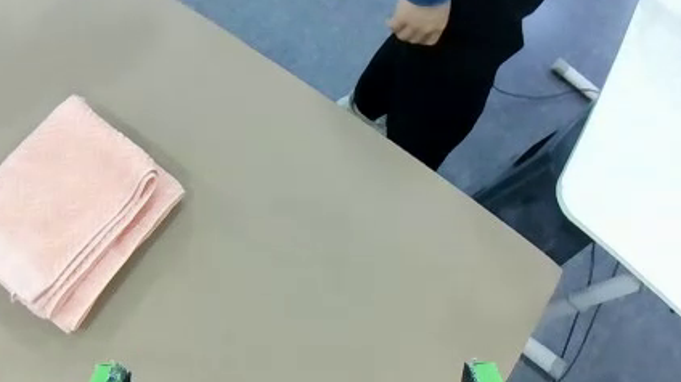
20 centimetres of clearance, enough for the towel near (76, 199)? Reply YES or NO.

NO.

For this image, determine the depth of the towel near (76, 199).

About 27 inches.

